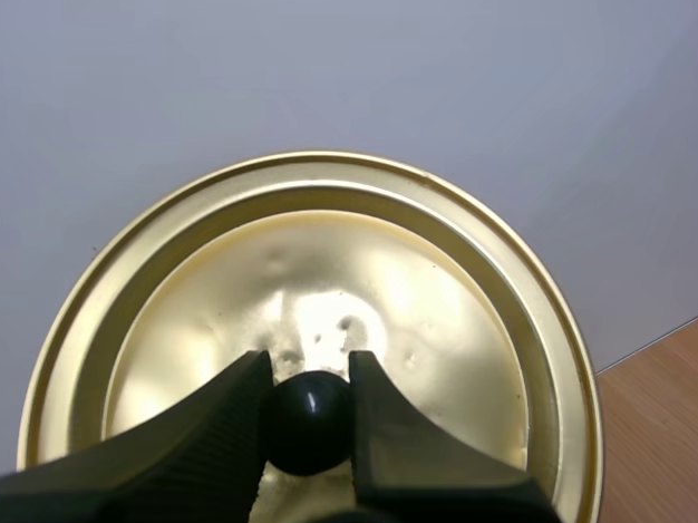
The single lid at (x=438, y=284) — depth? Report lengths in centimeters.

Roughly 14.5 centimeters

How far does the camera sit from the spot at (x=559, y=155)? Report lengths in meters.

Roughly 0.280 meters

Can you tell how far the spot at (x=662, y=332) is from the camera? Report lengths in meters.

Roughly 0.488 meters

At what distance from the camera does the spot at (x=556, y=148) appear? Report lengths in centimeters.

Roughly 27.7 centimeters

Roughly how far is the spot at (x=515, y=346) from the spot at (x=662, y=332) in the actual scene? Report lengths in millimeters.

Roughly 470 millimeters

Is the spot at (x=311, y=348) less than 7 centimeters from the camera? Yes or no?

No

